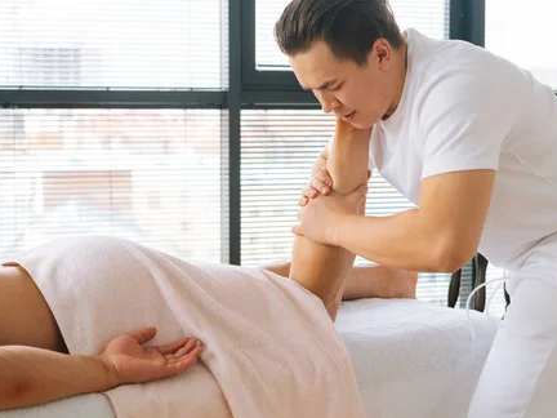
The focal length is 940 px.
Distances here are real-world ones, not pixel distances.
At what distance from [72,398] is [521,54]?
8.03 feet

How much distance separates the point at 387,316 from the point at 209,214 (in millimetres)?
1193

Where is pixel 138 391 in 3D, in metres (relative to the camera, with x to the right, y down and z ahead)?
(-0.26, 0.33, 1.74)

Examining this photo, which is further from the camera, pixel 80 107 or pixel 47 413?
pixel 80 107

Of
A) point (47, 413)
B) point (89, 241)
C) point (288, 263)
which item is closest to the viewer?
point (47, 413)

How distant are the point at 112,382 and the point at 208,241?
1.60m

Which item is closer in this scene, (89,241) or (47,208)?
(89,241)

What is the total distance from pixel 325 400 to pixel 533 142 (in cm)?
65

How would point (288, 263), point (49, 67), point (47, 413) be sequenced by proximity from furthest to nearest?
point (49, 67) → point (288, 263) → point (47, 413)

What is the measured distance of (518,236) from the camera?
1.85 meters

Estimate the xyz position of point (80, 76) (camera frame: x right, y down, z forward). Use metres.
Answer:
(-0.66, -0.44, 3.14)

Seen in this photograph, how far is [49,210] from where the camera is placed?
3.15m

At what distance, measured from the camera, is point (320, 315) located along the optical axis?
6.58 ft

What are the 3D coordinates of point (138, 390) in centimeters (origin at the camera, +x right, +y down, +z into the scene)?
(-26, 33, 174)

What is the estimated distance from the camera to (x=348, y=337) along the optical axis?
2058 mm

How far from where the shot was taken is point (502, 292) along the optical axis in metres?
3.68

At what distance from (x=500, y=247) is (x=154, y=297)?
0.72 m

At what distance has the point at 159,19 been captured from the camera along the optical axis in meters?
3.20

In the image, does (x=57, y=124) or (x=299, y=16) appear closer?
(x=299, y=16)

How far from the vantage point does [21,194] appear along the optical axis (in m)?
3.12

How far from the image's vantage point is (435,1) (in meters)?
3.51

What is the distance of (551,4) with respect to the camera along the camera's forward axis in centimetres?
357

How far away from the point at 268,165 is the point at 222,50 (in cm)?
44
